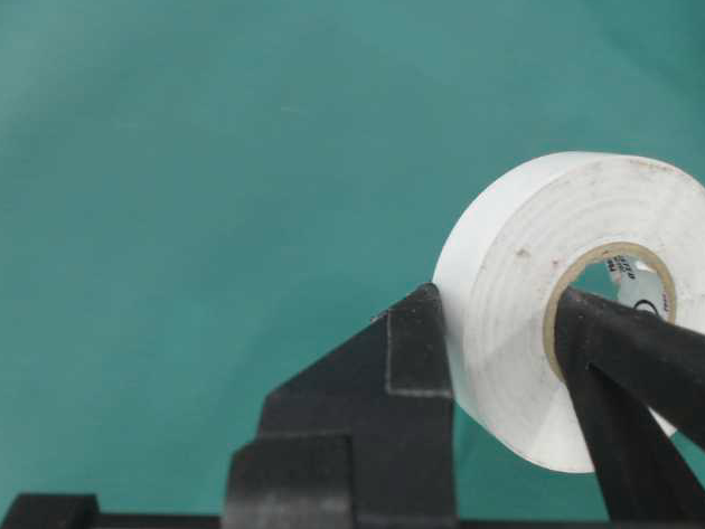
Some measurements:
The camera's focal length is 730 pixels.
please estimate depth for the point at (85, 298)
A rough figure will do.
211 millimetres
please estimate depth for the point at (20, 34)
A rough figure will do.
213 millimetres
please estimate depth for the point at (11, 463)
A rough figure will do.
201 millimetres
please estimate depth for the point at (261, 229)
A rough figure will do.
228 millimetres
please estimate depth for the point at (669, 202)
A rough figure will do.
156 millimetres
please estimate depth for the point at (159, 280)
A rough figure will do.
217 millimetres
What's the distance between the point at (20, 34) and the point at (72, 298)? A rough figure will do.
79 millimetres
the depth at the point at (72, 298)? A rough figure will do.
210 millimetres
